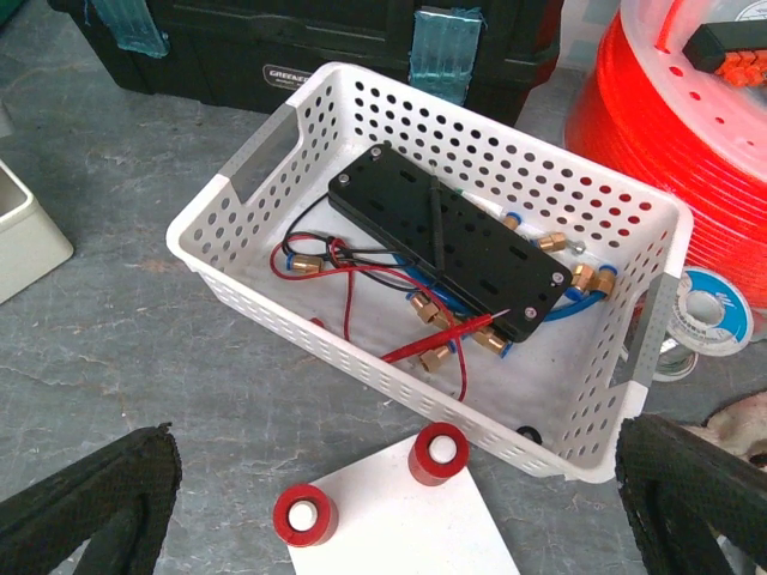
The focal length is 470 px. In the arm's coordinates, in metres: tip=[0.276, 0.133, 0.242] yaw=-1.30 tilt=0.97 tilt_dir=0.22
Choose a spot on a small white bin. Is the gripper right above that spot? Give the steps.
Small white bin: pixel (32, 246)
Spot straight below the gripper: (365, 508)
Offset right in the image ≈ -0.251 m
Offset up in the image ≈ 0.170 m
Image right, in the arm's axes = (cos(yaw), sin(yaw)) = (cos(-1.30), sin(-1.30)) = (0.267, -0.964)
Image up, in the arm's axes = (-sin(yaw), cos(yaw)) = (0.964, 0.267)
Move = offset right × image right + offset up × image up = -0.251 × (0.267, -0.964) + 0.170 × (0.964, 0.267) = (0.097, 0.287) m
Goal = tip + move = (0.276, 0.133) + (0.097, 0.287) = (0.373, 0.420) m
Distance to move = √(0.097² + 0.287²) = 0.303 m
Lined up (within 0.02 m)? 0.303 ≥ 0.02, so no
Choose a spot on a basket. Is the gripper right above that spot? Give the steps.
Basket: pixel (553, 386)
Spot straight below the gripper: (365, 508)
Offset right in the image ≈ 0.134 m
Offset up in the image ≈ 0.082 m
Image right, in the arm's axes = (cos(yaw), sin(yaw)) = (cos(-1.30), sin(-1.30)) = (0.267, -0.964)
Image up, in the arm's axes = (-sin(yaw), cos(yaw)) = (0.964, 0.267)
Move = offset right × image right + offset up × image up = 0.134 × (0.267, -0.964) + 0.082 × (0.964, 0.267) = (0.115, -0.107) m
Goal = tip + move = (0.276, 0.133) + (0.115, -0.107) = (0.391, 0.026) m
Distance to move = √(0.115² + (-0.107)²) = 0.157 m
Lined up (within 0.02 m)? 0.157 ≥ 0.02, so no
